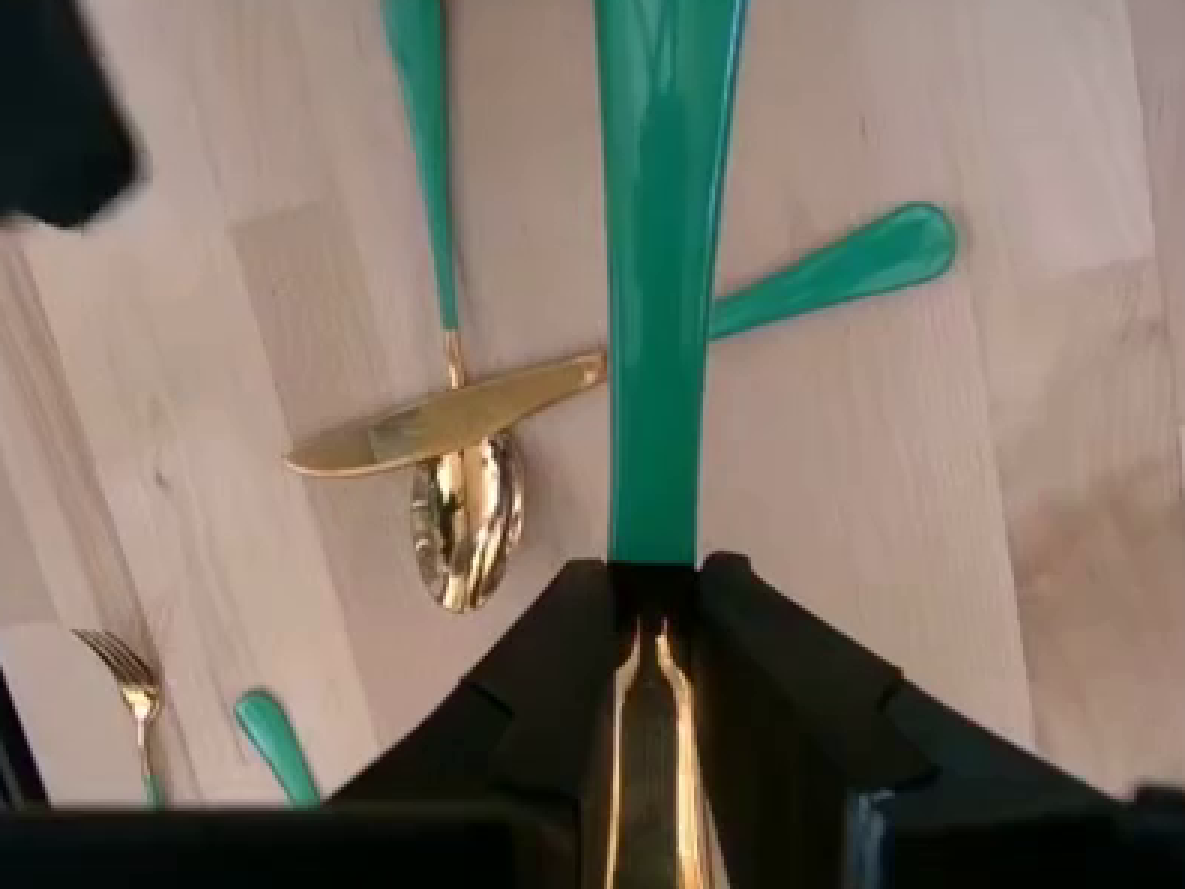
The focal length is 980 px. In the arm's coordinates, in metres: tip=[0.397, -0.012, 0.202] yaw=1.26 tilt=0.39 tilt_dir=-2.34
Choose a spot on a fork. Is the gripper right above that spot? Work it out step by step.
Fork: pixel (118, 657)
Where the gripper would land: (651, 615)
Offset right in the image ≈ -0.283 m
Offset up in the image ≈ -0.126 m
Image right, in the arm's axes = (cos(yaw), sin(yaw)) = (cos(1.26), sin(1.26)) = (0.306, 0.952)
Image up, in the arm's axes = (-sin(yaw), cos(yaw)) = (-0.952, 0.306)
Move = offset right × image right + offset up × image up = -0.283 × (0.306, 0.952) + (-0.126) × (-0.952, 0.306) = (0.033, -0.308) m
New position = tip + move = (0.397, -0.012) + (0.033, -0.308) = (0.430, -0.320) m
Length of the move = √(0.033² + (-0.308)²) = 0.310 m
Lined up (within 0.02 m)? 0.310 ≥ 0.02, so no
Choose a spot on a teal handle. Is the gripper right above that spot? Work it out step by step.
Teal handle: pixel (411, 1)
Where the gripper would land: (651, 615)
Offset right in the image ≈ -0.131 m
Offset up in the image ≈ 0.119 m
Image right, in the arm's axes = (cos(yaw), sin(yaw)) = (cos(1.26), sin(1.26)) = (0.306, 0.952)
Image up, in the arm's axes = (-sin(yaw), cos(yaw)) = (-0.952, 0.306)
Move = offset right × image right + offset up × image up = -0.131 × (0.306, 0.952) + 0.119 × (-0.952, 0.306) = (-0.153, -0.088) m
New position = tip + move = (0.397, -0.012) + (-0.153, -0.088) = (0.244, -0.100) m
Length of the move = √((-0.153)² + (-0.088)²) = 0.177 m
Lined up (within 0.02 m)? 0.177 ≥ 0.02, so no
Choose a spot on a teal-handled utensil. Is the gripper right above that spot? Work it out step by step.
Teal-handled utensil: pixel (264, 719)
Where the gripper would land: (651, 615)
Offset right in the image ≈ -0.212 m
Offset up in the image ≈ -0.143 m
Image right, in the arm's axes = (cos(yaw), sin(yaw)) = (cos(1.26), sin(1.26)) = (0.306, 0.952)
Image up, in the arm's axes = (-sin(yaw), cos(yaw)) = (-0.952, 0.306)
Move = offset right × image right + offset up × image up = -0.212 × (0.306, 0.952) + (-0.143) × (-0.952, 0.306) = (0.071, -0.246) m
New position = tip + move = (0.397, -0.012) + (0.071, -0.246) = (0.468, -0.258) m
Length of the move = √(0.071² + (-0.246)²) = 0.256 m
Lined up (within 0.02 m)? 0.256 ≥ 0.02, so no
